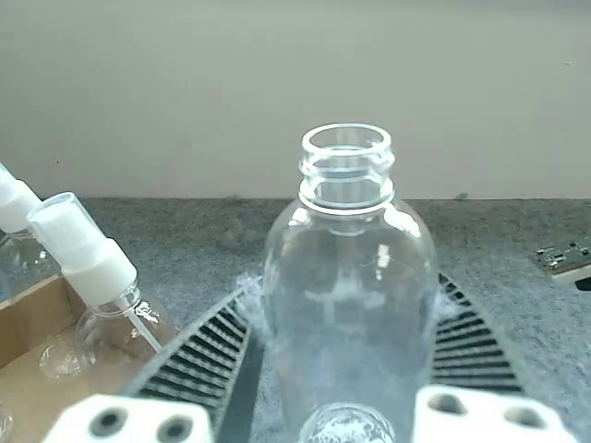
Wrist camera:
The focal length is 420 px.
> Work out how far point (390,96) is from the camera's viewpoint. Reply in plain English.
Relative to the camera, point (390,96) sits at a depth of 42.9 cm.
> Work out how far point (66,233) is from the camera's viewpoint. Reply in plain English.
Relative to the camera, point (66,233) sits at a depth of 14.9 cm.
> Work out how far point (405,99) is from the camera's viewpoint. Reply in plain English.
Relative to the camera, point (405,99) sits at a depth of 43.1 cm.
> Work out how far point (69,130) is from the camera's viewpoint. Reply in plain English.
Relative to the camera, point (69,130) sits at a depth of 42.9 cm.
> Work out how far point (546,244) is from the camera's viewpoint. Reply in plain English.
Relative to the camera, point (546,244) sits at a depth of 40.8 cm.
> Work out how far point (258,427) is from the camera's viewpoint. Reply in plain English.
Relative to the camera, point (258,427) sits at a depth of 23.5 cm.
